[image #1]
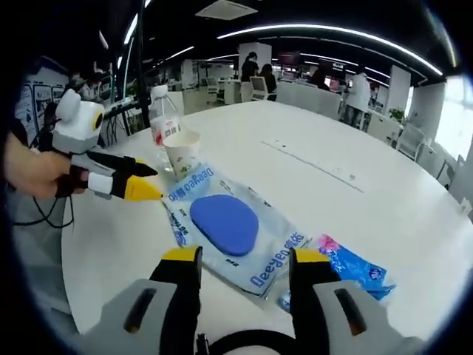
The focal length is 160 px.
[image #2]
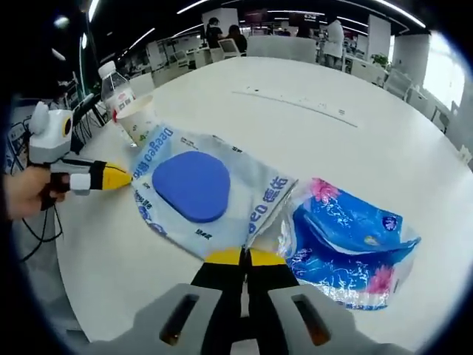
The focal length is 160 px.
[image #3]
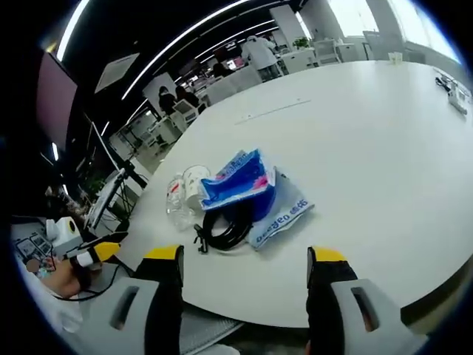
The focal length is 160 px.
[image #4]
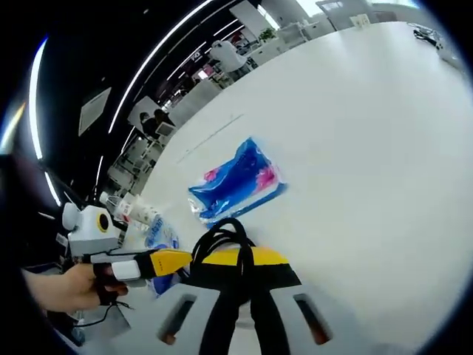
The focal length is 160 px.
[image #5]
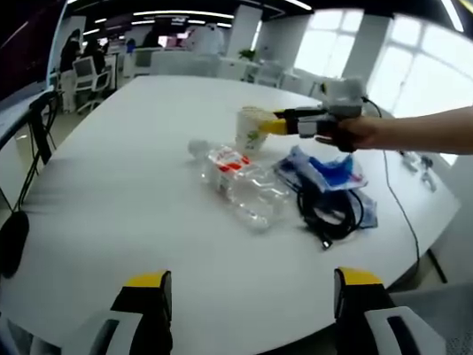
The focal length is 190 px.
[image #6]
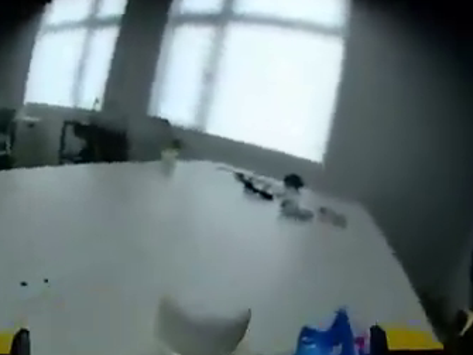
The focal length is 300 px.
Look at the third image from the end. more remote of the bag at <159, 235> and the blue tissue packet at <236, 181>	the bag
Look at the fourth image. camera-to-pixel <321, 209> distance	12.8 centimetres
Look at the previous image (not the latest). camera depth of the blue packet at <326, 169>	29.2 centimetres
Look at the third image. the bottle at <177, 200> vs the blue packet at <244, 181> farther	the bottle
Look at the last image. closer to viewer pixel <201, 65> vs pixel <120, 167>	pixel <120, 167>
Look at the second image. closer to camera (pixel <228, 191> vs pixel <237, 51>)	pixel <228, 191>
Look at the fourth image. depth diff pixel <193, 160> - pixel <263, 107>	9.4 centimetres
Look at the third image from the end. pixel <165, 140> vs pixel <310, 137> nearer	pixel <310, 137>
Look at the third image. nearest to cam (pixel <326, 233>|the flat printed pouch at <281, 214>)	pixel <326, 233>
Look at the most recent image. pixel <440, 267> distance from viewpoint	211.6 centimetres
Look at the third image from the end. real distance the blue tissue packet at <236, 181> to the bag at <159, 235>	22.0 centimetres
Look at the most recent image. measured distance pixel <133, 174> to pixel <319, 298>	83.7 centimetres
